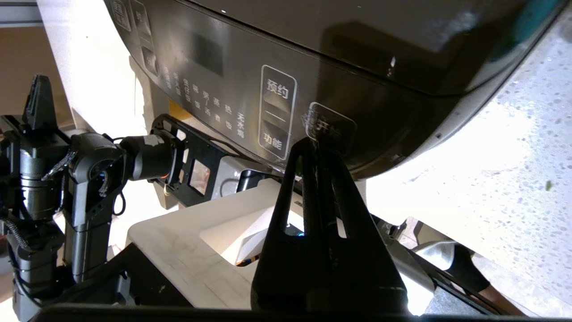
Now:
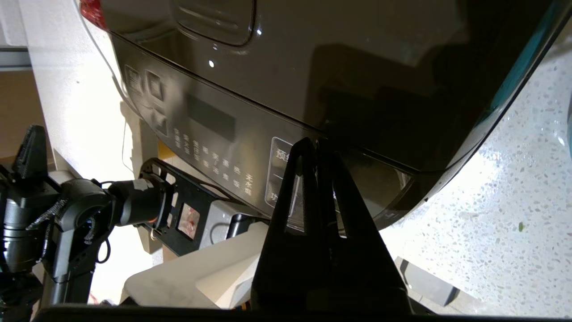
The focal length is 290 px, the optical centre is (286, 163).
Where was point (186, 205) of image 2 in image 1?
[196, 161]
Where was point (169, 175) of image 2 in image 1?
[179, 131]
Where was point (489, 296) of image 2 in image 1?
[504, 257]
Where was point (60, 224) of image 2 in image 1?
[73, 176]
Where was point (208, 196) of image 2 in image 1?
[217, 152]
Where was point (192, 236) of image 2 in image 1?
[203, 192]
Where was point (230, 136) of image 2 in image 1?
[219, 69]
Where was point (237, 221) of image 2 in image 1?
[247, 177]
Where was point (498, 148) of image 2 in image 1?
[531, 96]
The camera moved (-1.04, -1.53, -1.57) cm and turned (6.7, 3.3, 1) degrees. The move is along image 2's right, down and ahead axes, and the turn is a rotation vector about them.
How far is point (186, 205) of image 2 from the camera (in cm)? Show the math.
In image 1: (196, 161)
Lens distortion: small
Corrected for the turn = (196, 161) rotated by (-6.7, -3.3, -1) degrees = (177, 197)
Shift in x = 177 - 186 = -9 px, too small to triangulate
Estimated depth ≈ 56.0 cm
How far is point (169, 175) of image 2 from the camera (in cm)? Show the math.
In image 1: (179, 131)
Lens distortion: small
Corrected for the turn = (179, 131) rotated by (-6.7, -3.3, -1) degrees = (160, 167)
Shift in x = 160 - 169 = -9 px, too small to triangulate
Estimated depth ≈ 58.3 cm
